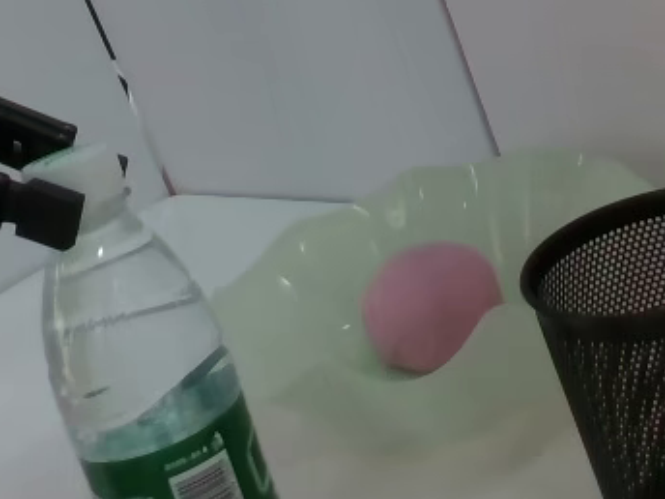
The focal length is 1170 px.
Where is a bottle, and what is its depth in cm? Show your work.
Location: (142, 372)
Edge pixels: (61, 405), (228, 350)
Apparent span = √((228 - 61)² + (405 - 350)²) = 176 px
True span ≈ 5.6 cm
Depth = focal length · true span / apparent span = 1170 · 5.6 / 176 = 37.2 cm
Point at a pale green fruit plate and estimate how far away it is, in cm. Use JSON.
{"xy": [292, 327], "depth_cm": 57.4}
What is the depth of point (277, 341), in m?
0.563
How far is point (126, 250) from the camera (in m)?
0.378
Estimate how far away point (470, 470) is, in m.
0.458
